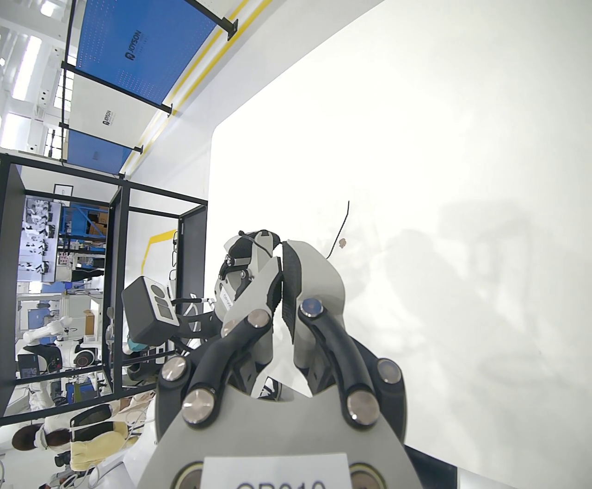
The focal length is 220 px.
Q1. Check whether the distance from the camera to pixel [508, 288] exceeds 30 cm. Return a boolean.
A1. false

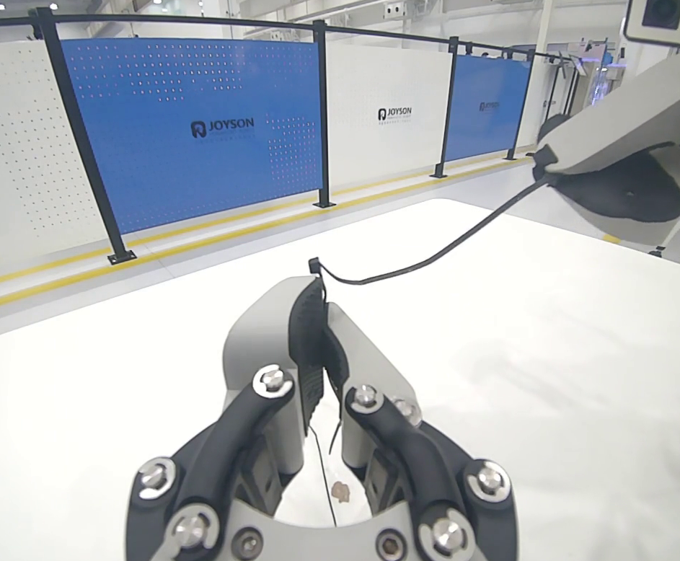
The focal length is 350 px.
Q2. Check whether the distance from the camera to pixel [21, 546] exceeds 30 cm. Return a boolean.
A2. false

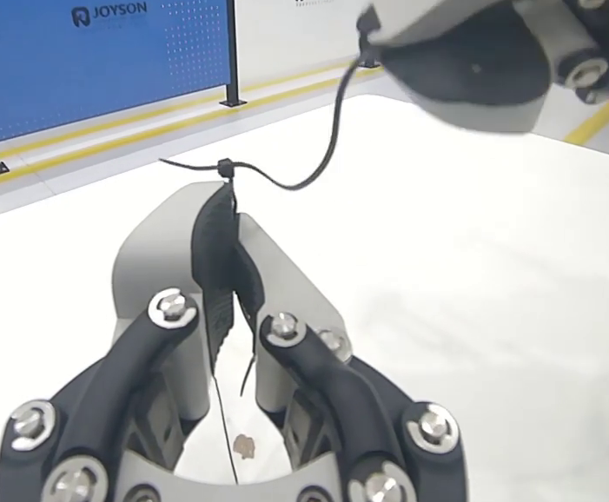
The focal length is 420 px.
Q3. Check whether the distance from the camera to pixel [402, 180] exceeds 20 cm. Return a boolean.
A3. true

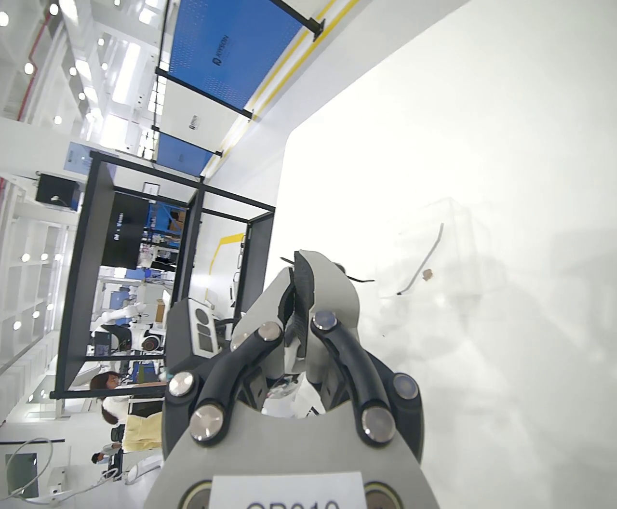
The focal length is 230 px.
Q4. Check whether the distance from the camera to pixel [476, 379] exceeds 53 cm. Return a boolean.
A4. false

